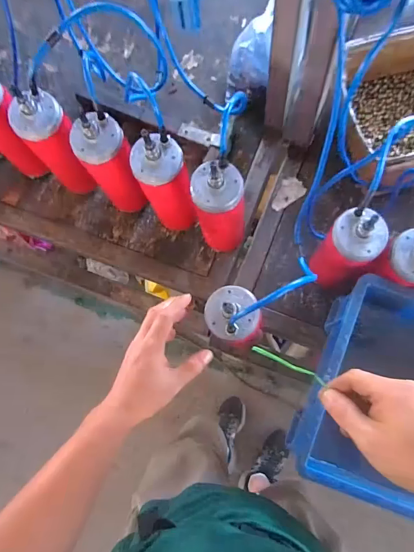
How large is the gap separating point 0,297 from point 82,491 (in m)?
1.61

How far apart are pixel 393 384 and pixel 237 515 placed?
0.30 m

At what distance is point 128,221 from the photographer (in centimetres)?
69.5

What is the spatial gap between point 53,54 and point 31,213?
12.34 inches

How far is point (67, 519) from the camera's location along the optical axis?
0.34 m

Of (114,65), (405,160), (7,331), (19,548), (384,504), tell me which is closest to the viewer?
(19,548)

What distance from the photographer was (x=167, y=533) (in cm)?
37.3

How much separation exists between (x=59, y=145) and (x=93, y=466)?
1.748 ft

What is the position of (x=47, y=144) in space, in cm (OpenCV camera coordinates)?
(-26.1, -21.0, 65.1)

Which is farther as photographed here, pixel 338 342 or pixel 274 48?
pixel 274 48

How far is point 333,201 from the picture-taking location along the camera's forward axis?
0.67m

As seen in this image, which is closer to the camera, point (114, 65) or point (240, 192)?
point (240, 192)

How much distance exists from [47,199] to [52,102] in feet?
0.68

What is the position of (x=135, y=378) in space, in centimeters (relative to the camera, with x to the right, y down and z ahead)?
(-8.3, 12.7, 40.8)

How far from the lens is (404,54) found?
743mm

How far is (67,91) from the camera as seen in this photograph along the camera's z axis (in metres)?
0.82

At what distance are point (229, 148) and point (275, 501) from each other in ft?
2.15

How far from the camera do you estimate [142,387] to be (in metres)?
0.41

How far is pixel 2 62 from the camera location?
0.81 metres

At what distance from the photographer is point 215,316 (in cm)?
46.2

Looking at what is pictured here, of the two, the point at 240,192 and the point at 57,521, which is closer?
the point at 57,521

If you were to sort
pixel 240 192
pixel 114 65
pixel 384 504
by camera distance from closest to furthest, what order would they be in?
pixel 384 504 → pixel 240 192 → pixel 114 65

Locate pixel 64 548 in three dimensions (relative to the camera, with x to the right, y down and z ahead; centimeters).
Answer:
(-14.7, 28.6, 33.4)
